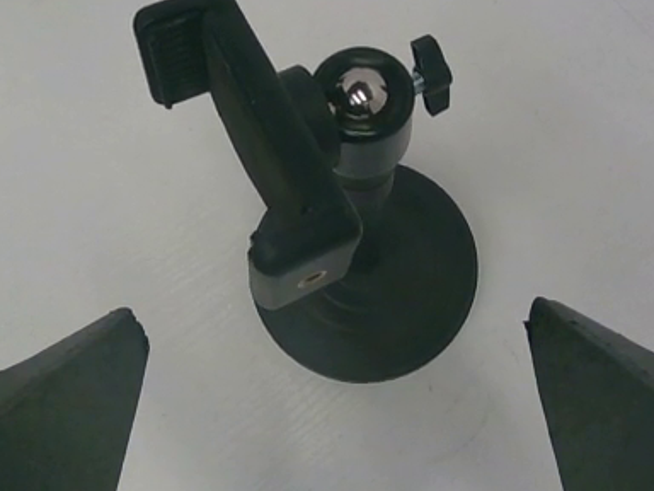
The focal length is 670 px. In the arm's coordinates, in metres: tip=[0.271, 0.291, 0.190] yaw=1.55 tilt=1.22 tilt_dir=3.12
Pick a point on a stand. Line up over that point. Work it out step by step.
Stand: pixel (341, 215)
Where the gripper would land: (348, 401)
Gap right in the picture: about 0.002 m
Gap up in the picture: about 0.019 m
Picture right, in the arm's axes = (cos(yaw), sin(yaw)) = (cos(1.55), sin(1.55)) = (0.021, 1.000)
Picture up, in the arm's axes = (-sin(yaw), cos(yaw)) = (-1.000, 0.021)
Move = gap right * picture right + gap up * picture up = 0.002 * (0.021, 1.000) + 0.019 * (-1.000, 0.021) = (-0.019, 0.002) m
New position = tip + move = (0.271, 0.291) + (-0.019, 0.002) = (0.252, 0.293) m
Length of the move = sqrt((-0.019)^2 + 0.002^2) = 0.019 m
Lined up already (within 0.02 m)? 0.019 < 0.02, so yes
